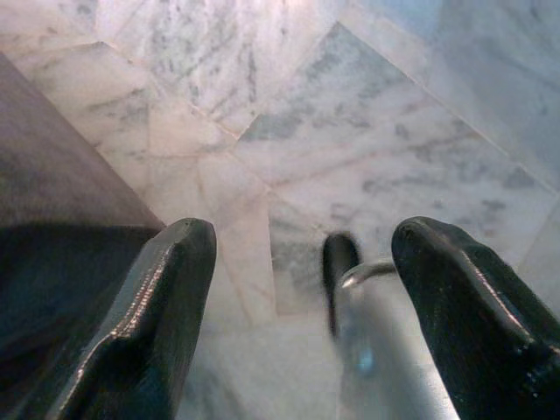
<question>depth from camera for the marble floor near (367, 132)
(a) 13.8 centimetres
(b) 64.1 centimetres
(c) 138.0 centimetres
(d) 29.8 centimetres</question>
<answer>(b) 64.1 centimetres</answer>
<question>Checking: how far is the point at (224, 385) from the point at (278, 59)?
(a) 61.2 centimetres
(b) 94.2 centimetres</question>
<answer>(a) 61.2 centimetres</answer>
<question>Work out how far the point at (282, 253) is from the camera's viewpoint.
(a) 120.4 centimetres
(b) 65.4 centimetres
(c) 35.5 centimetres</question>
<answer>(b) 65.4 centimetres</answer>
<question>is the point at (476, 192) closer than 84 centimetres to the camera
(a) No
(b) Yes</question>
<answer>(b) Yes</answer>
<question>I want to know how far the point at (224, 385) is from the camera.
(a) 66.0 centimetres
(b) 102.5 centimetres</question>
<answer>(a) 66.0 centimetres</answer>
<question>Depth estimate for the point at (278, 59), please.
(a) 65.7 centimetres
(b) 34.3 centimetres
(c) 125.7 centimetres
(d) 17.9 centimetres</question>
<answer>(a) 65.7 centimetres</answer>
